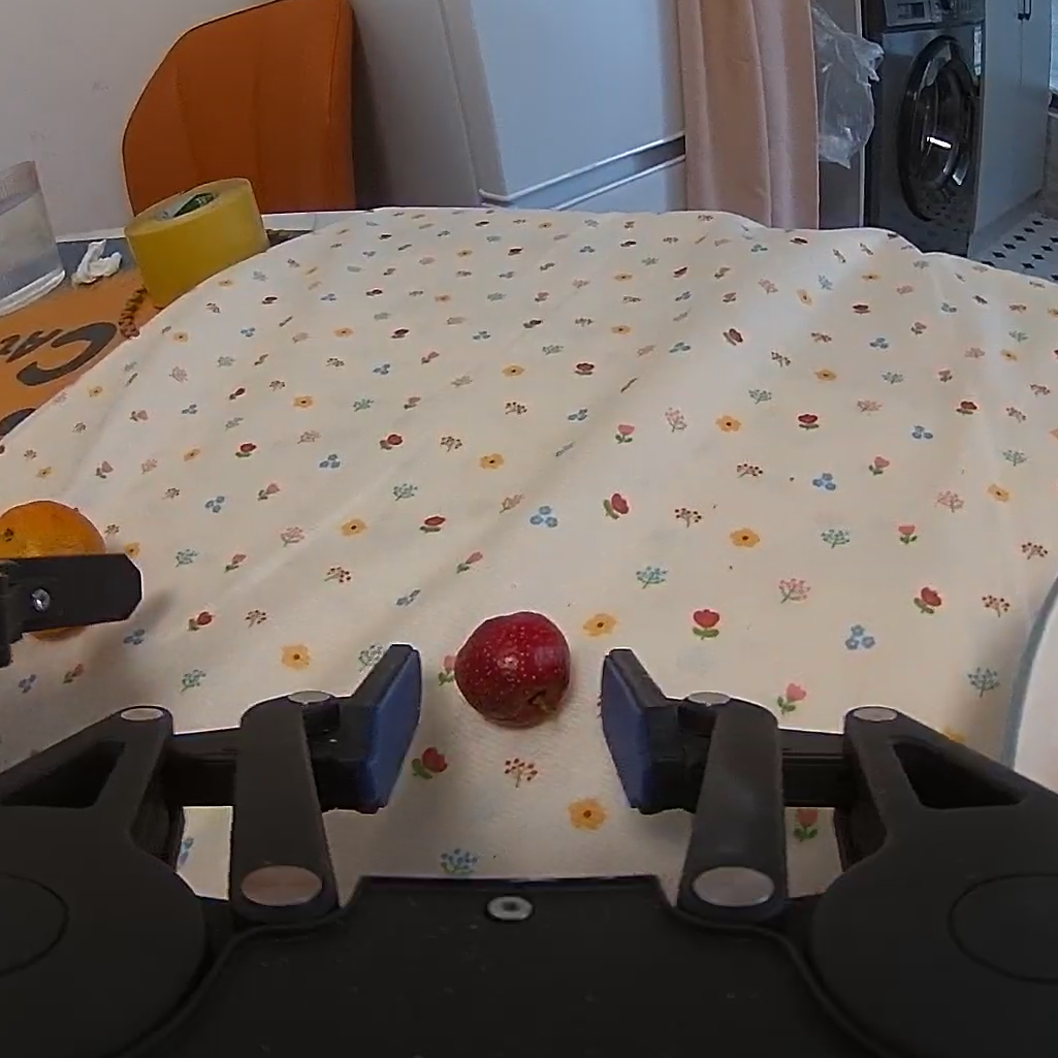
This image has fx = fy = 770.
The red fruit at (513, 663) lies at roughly 16 centimetres from the camera.
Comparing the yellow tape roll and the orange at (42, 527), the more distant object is the yellow tape roll.
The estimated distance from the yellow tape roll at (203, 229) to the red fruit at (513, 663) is 33 centimetres.
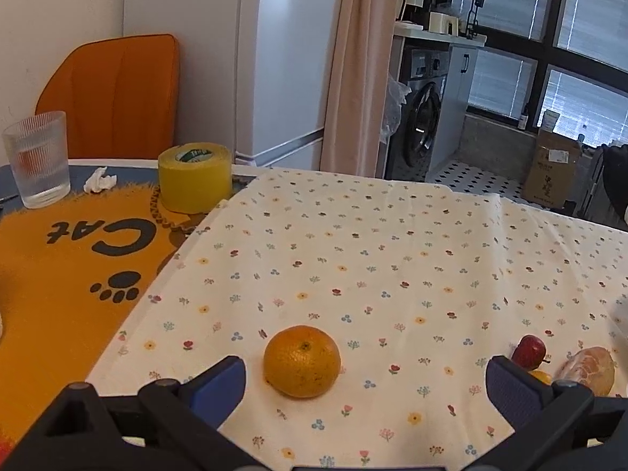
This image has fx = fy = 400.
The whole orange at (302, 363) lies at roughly 20 centimetres from the camera.
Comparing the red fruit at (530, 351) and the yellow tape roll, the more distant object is the yellow tape roll.
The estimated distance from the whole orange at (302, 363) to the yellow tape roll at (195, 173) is 25 centimetres.
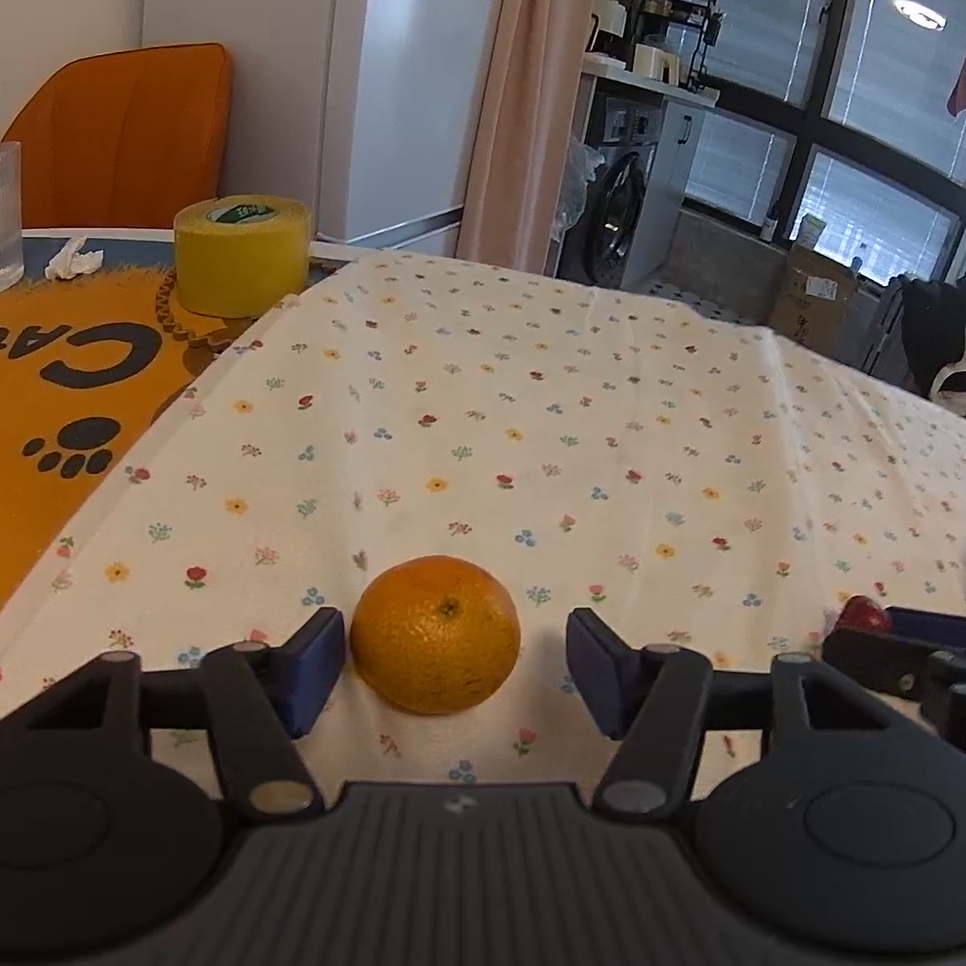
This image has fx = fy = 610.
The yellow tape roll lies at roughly 29 centimetres from the camera.
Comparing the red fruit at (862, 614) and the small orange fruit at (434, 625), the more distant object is the red fruit.
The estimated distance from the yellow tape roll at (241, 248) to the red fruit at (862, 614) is 33 centimetres.
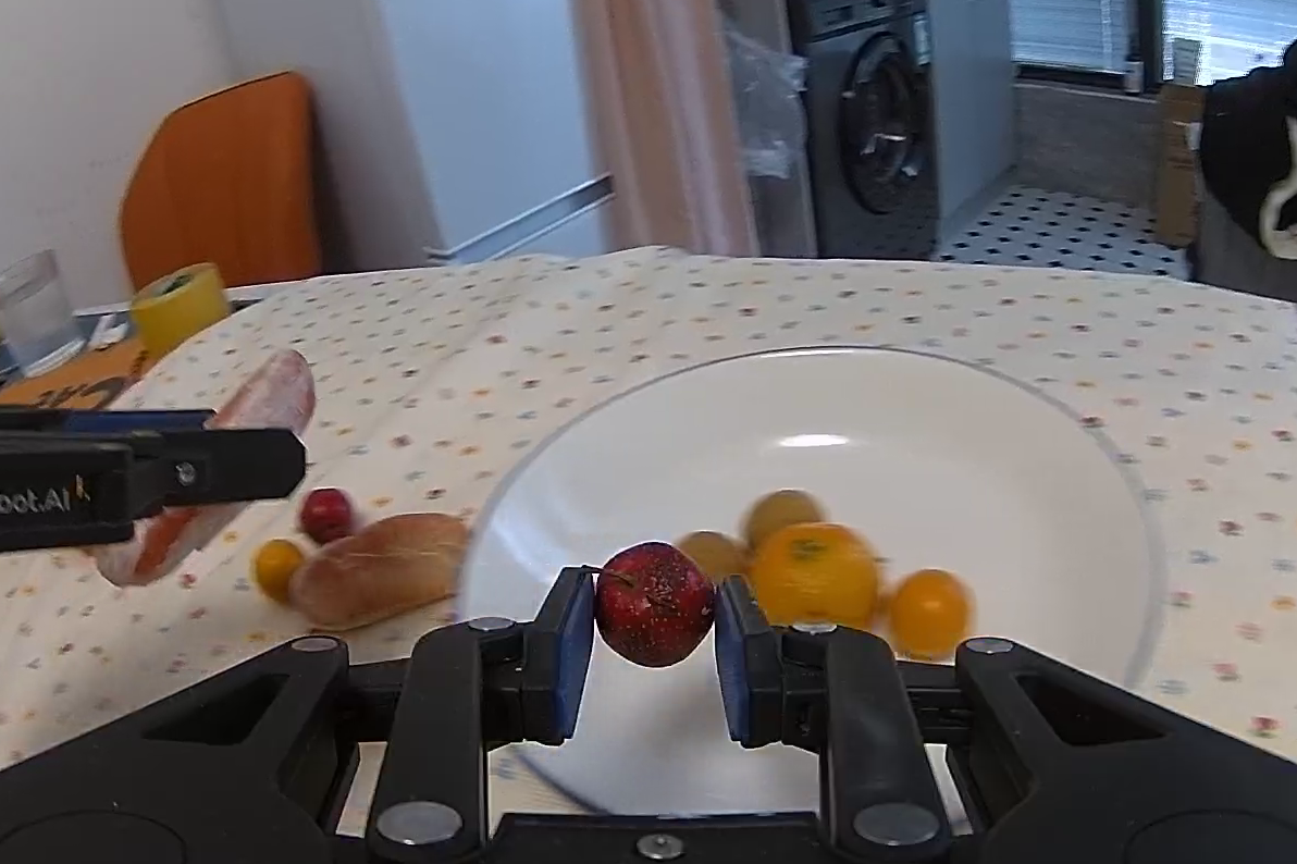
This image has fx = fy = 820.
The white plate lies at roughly 28 centimetres from the camera.
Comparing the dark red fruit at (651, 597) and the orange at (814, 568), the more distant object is the orange.
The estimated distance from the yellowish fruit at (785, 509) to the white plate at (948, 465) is 7 centimetres.
